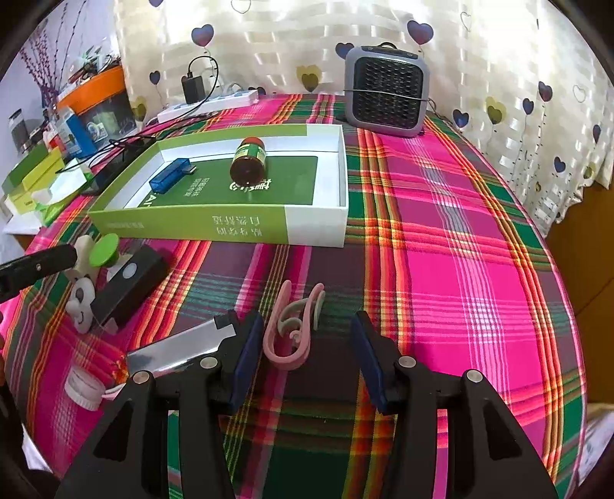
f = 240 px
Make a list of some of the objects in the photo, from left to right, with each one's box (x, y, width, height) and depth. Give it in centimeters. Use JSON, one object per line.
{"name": "green and white box", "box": [89, 124, 259, 123], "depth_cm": 19.3}
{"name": "green round cap", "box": [89, 233, 30, 34], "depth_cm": 12.9}
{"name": "silver metal blade", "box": [127, 319, 109, 58], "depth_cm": 10.6}
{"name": "blue plastic case", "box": [149, 158, 44, 36], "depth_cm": 20.8}
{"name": "white power strip", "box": [157, 90, 102, 33], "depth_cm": 40.6}
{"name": "black power adapter", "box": [182, 71, 24, 33], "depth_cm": 40.4}
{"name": "brown glass bottle", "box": [230, 137, 36, 50], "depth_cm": 19.2}
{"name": "pink clip", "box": [263, 280, 61, 91], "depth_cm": 10.5}
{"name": "gray portable heater", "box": [345, 46, 85, 91], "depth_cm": 23.9}

